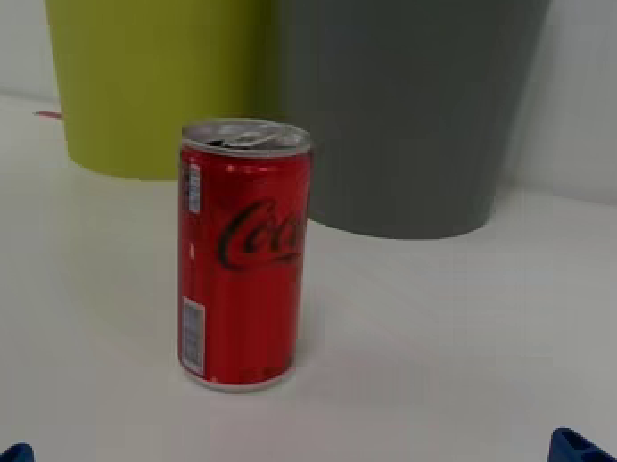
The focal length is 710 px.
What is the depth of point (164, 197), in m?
0.517
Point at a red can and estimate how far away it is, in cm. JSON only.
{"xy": [243, 204], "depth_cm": 25.7}
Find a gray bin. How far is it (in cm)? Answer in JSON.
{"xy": [411, 25], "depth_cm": 40.7}
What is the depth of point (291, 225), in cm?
27.0
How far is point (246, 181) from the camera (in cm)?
25.3
